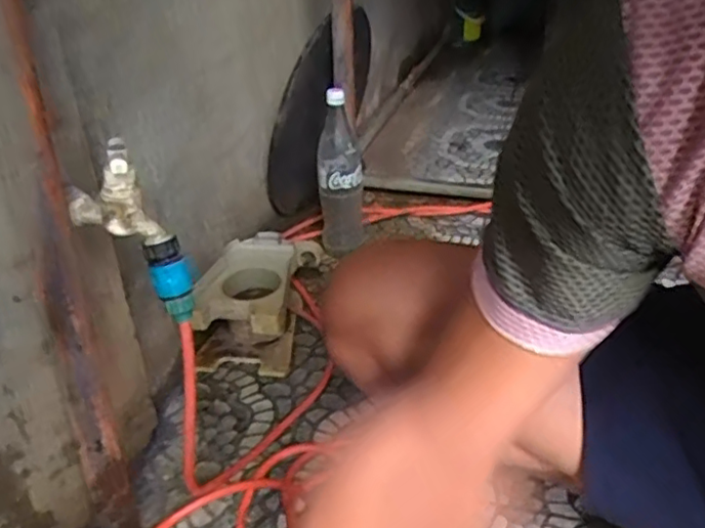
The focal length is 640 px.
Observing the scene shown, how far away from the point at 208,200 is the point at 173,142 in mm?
139

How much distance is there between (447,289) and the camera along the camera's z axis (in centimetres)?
53.5

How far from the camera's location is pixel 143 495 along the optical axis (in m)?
0.80

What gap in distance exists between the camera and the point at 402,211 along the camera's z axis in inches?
55.19

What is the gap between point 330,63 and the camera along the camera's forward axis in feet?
4.02

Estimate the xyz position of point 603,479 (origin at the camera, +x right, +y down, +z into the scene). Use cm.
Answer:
(18.9, 16.3, 48.6)

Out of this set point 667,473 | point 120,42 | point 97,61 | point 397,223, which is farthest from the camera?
point 397,223

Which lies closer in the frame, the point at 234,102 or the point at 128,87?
the point at 128,87

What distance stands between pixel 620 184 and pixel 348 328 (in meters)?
0.32

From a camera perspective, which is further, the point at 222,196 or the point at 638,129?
the point at 222,196

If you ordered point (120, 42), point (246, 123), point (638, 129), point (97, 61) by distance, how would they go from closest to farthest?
point (638, 129)
point (97, 61)
point (120, 42)
point (246, 123)

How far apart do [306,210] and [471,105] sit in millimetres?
777

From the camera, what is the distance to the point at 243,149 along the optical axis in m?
1.16

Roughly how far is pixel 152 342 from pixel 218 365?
0.423 feet

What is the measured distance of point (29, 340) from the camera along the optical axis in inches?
24.50

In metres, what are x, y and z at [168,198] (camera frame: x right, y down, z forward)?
(-0.272, -0.098, 0.952)

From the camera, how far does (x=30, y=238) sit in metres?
0.53

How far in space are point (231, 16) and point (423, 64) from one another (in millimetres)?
1368

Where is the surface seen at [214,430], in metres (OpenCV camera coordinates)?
(-0.193, 0.233, 0.901)

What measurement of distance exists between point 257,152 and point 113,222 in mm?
660

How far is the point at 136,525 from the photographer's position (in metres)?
0.73

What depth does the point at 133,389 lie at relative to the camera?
31.20 inches

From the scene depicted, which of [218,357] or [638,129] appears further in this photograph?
[218,357]
